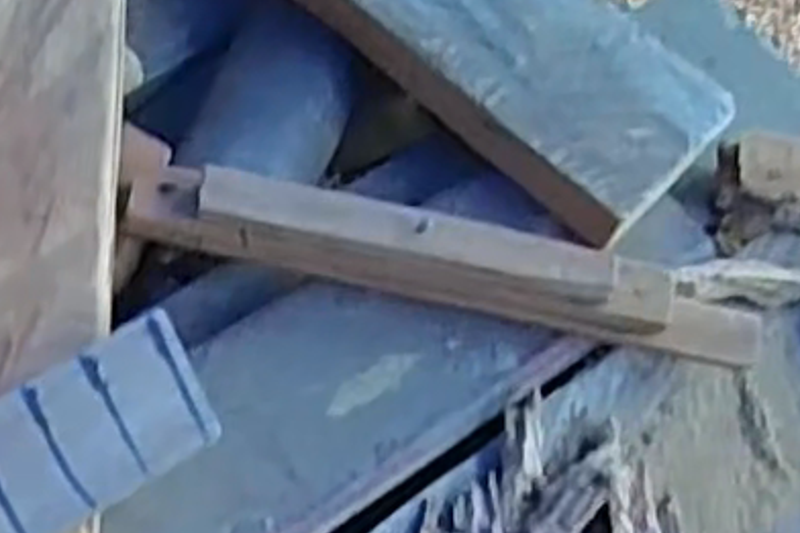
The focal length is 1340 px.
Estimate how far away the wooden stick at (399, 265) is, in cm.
40.1
